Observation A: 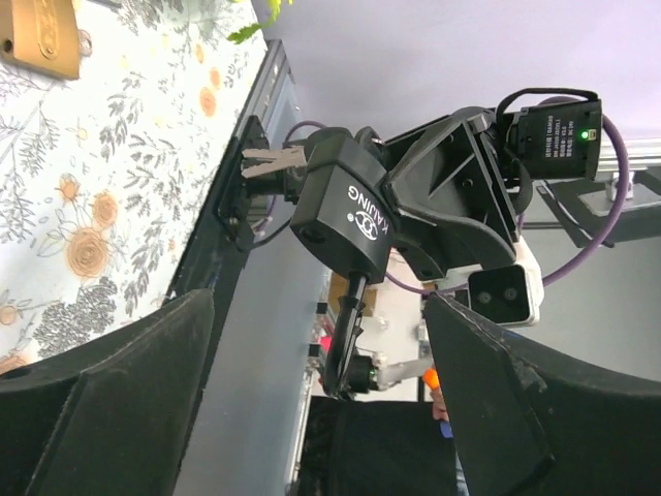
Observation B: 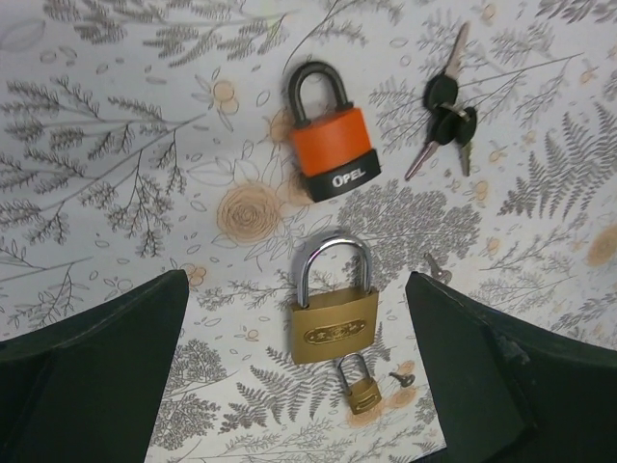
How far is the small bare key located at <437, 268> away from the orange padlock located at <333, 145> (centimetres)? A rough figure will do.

approx 16 cm

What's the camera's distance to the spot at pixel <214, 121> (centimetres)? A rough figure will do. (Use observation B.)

Its depth is about 20 cm.

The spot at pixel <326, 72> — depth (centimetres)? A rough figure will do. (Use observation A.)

That's 77 cm.

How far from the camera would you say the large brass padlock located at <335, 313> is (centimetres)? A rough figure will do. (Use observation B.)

The depth is 27 cm.

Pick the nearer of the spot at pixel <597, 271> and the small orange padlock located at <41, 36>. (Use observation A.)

the small orange padlock located at <41, 36>

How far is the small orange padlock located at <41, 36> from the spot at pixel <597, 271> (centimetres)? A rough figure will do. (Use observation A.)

301 cm

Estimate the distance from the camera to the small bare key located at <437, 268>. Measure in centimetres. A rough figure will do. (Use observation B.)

Roughly 31 cm from the viewpoint.

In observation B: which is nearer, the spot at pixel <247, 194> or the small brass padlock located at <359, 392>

The spot at pixel <247, 194> is closer to the camera.

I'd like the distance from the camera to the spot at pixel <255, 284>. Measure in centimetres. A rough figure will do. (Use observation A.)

65 cm or so.

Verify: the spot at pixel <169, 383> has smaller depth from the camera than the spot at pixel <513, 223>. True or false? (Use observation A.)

True

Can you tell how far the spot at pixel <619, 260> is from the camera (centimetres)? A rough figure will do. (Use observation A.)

Looks like 257 cm.

